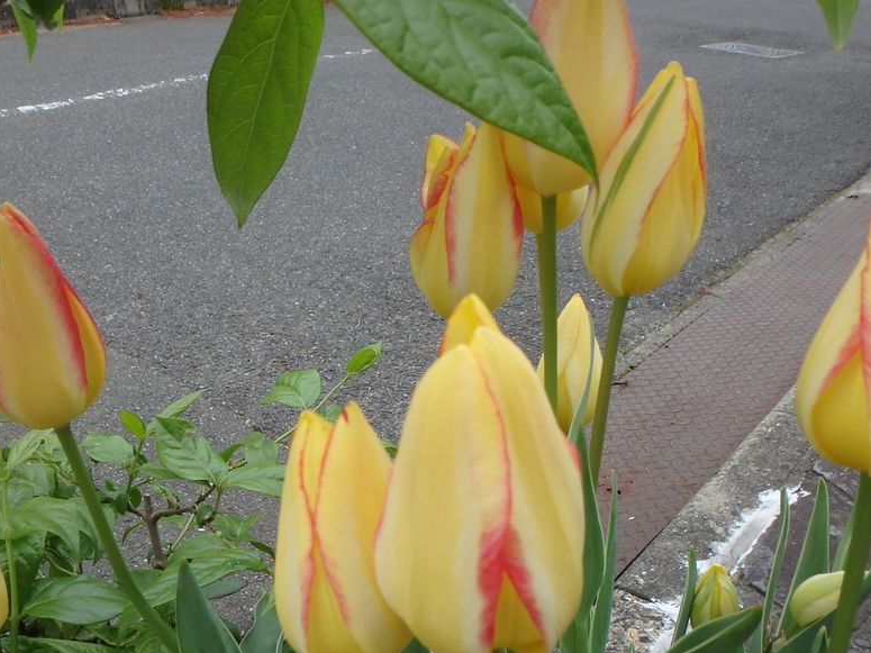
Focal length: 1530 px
Q: In this picture, how far from the camera is the tulip stem at (109, 538)? (in cm) A rough figure will do.
A: The depth is 41 centimeters.
